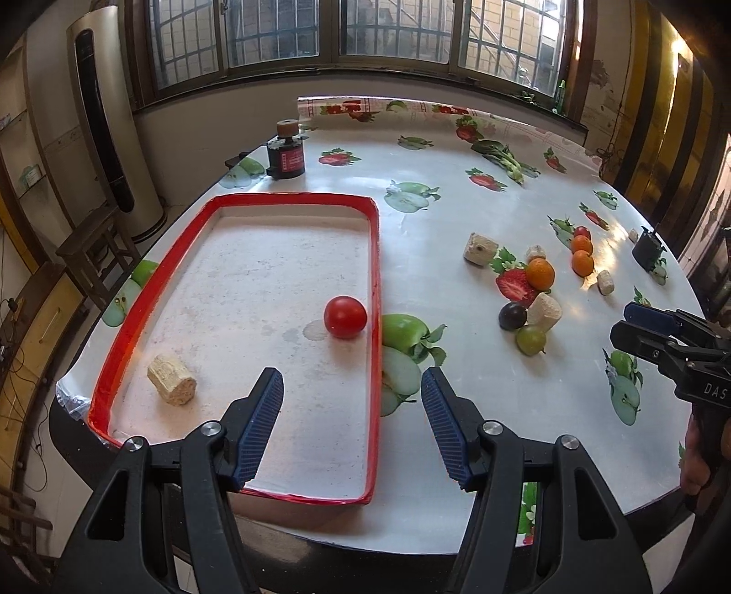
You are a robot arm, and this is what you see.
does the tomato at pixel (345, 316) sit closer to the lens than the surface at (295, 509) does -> no
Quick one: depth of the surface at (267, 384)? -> 101 mm
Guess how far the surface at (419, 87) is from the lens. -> 1045 mm
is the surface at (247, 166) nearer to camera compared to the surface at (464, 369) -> no
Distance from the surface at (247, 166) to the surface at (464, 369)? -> 428 mm
